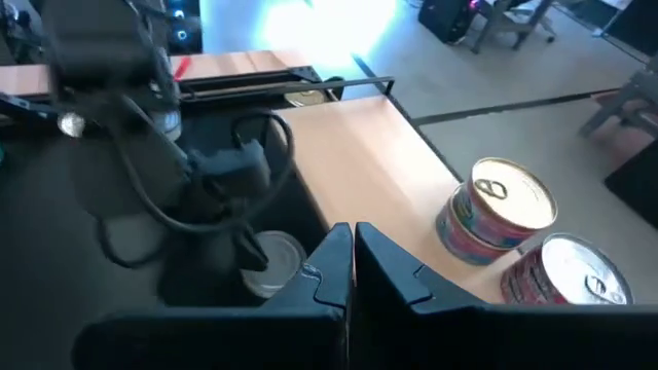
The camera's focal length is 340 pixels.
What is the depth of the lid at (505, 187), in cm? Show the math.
Real span: about 8.6 cm
Edges: (477, 164), (550, 223)
Span in the image = sqrt((550 - 477)^2 + (223 - 164)^2) = 94 px
Depth = focal length * real span / span in the image = 340 * 8.6 / 94 = 31.1 cm
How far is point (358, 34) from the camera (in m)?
2.892
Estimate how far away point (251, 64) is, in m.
0.769
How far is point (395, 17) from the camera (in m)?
3.261
